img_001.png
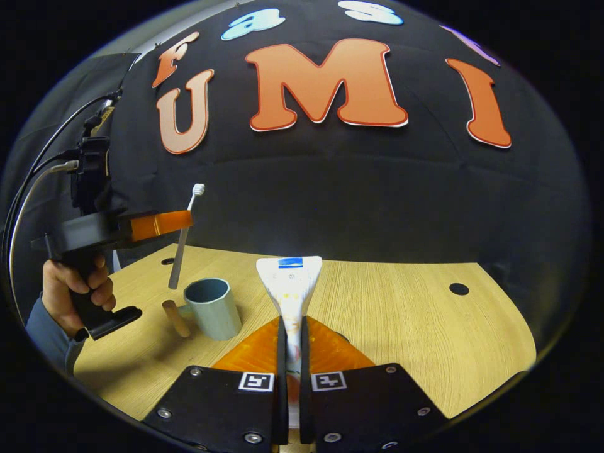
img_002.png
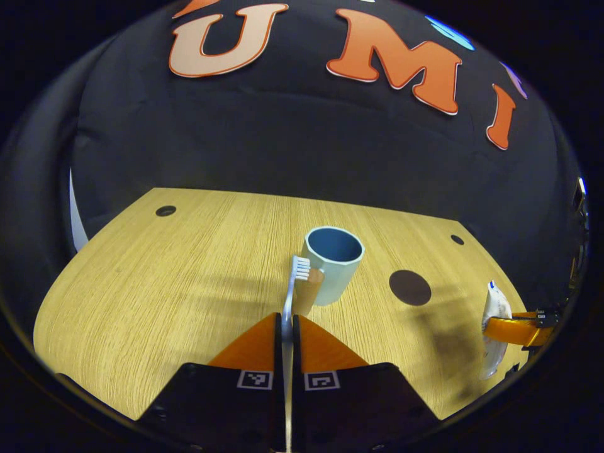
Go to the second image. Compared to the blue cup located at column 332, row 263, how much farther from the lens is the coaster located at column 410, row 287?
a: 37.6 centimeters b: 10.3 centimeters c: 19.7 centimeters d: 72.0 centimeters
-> b
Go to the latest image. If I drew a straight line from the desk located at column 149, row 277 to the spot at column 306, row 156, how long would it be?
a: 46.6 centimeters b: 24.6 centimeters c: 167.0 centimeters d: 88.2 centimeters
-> a
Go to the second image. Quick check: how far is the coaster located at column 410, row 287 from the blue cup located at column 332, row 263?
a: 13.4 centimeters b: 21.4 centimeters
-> b
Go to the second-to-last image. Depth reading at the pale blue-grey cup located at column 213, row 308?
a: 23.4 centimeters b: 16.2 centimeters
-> a
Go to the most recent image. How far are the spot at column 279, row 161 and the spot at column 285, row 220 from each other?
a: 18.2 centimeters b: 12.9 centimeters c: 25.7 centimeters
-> a
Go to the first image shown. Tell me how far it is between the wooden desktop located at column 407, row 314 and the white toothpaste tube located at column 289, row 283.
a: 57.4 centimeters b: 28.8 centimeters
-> b
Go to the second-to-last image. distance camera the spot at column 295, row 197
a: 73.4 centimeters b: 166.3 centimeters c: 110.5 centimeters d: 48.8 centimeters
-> d
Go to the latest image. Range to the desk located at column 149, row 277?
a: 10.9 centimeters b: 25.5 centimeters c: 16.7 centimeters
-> b
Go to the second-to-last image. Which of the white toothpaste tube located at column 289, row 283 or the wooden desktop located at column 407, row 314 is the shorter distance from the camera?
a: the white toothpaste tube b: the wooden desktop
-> a
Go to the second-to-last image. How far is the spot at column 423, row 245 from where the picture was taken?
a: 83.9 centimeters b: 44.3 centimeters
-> b
